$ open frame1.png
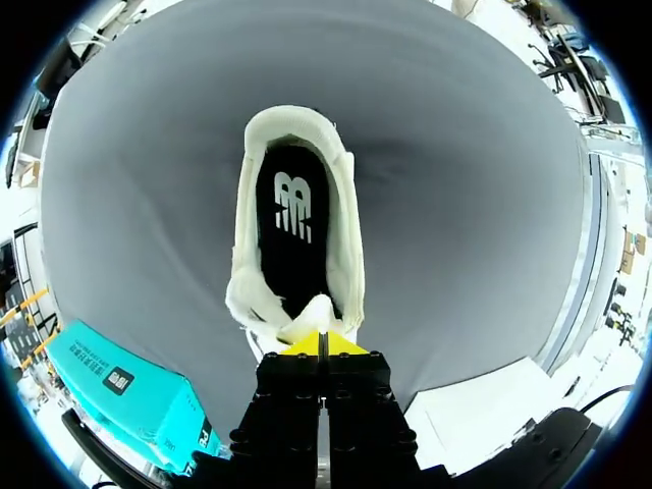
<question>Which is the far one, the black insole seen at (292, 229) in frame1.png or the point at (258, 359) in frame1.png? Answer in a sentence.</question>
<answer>From the camera's viewpoint, the farther of the black insole seen at (292, 229) in frame1.png and the point at (258, 359) in frame1.png is the point at (258, 359) in frame1.png.</answer>
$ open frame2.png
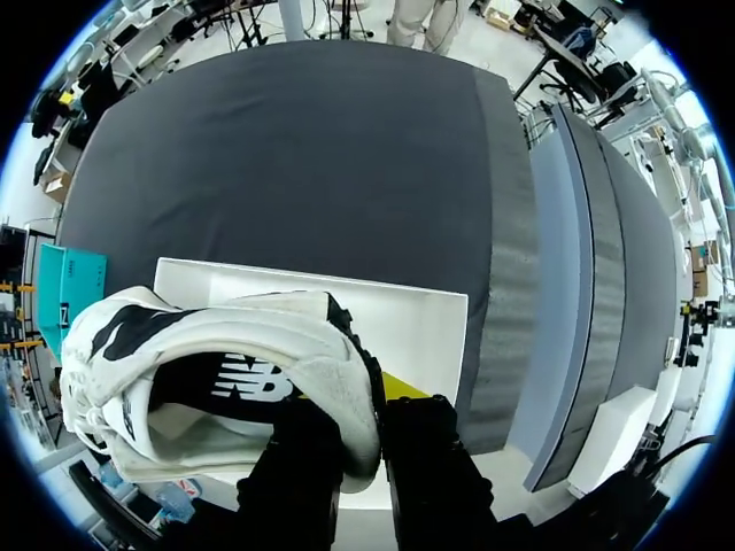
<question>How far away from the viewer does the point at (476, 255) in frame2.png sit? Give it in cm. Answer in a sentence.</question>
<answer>The point at (476, 255) in frame2.png has a depth from the camera of 39.4 centimetres.</answer>
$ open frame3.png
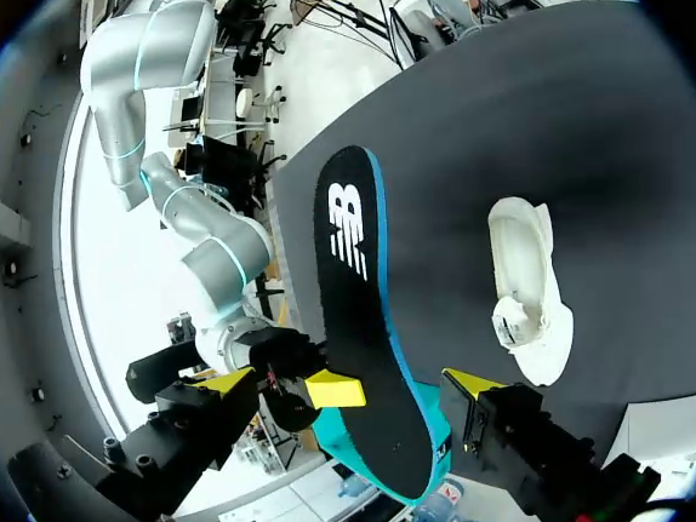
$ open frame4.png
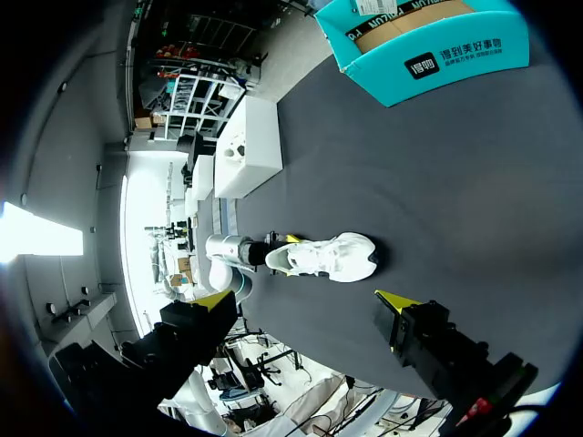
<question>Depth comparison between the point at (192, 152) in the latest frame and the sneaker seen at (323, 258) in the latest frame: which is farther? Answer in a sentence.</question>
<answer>Given the point at (192, 152) in the latest frame and the sneaker seen at (323, 258) in the latest frame, the farther one from the lens is the point at (192, 152) in the latest frame.</answer>
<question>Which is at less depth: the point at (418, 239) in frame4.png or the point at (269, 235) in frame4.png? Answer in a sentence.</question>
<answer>Checking the point at (418, 239) in frame4.png against the point at (269, 235) in frame4.png, the one with less depth is the point at (418, 239) in frame4.png.</answer>
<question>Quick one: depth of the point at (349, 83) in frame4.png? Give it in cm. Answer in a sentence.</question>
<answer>The image puts the point at (349, 83) in frame4.png at a depth of 39.6 centimetres.</answer>
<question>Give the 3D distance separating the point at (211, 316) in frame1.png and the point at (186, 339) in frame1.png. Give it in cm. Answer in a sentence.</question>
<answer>The distance separating the point at (211, 316) in frame1.png and the point at (186, 339) in frame1.png is roughly 7.2 centimetres.</answer>
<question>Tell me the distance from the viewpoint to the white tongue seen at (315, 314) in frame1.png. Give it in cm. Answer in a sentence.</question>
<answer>The white tongue seen at (315, 314) in frame1.png has a depth from the camera of 12.6 centimetres.</answer>
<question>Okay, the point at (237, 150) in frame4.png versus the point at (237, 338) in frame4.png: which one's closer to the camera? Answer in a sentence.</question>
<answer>Of the point at (237, 150) in frame4.png and the point at (237, 338) in frame4.png, the shallower in depth is the point at (237, 150) in frame4.png.</answer>
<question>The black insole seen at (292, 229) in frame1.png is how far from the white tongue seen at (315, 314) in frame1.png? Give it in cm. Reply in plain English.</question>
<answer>Straight-line distance, the white tongue seen at (315, 314) in frame1.png to the black insole seen at (292, 229) in frame1.png: 7.7 centimetres.</answer>
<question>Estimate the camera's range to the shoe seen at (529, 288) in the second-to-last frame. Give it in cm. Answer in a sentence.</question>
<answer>Along the camera's viewing axis, the shoe seen at (529, 288) in the second-to-last frame is 27.9 centimetres out.</answer>
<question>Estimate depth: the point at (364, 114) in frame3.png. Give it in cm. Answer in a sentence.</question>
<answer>The image puts the point at (364, 114) in frame3.png at a depth of 52.6 centimetres.</answer>
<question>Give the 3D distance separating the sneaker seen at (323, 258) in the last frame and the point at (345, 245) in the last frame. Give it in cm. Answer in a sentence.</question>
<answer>Between the sneaker seen at (323, 258) in the last frame and the point at (345, 245) in the last frame, the distance is 5.2 centimetres.</answer>
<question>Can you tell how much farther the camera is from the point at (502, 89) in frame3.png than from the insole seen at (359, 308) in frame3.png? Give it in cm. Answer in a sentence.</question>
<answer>Subtracting the depth of the insole seen at (359, 308) in frame3.png from that of the point at (502, 89) in frame3.png gives 14.4 centimetres.</answer>
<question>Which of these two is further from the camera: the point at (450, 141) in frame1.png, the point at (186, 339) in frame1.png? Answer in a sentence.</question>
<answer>Of the point at (450, 141) in frame1.png and the point at (186, 339) in frame1.png, the one sitting further away is the point at (186, 339) in frame1.png.</answer>
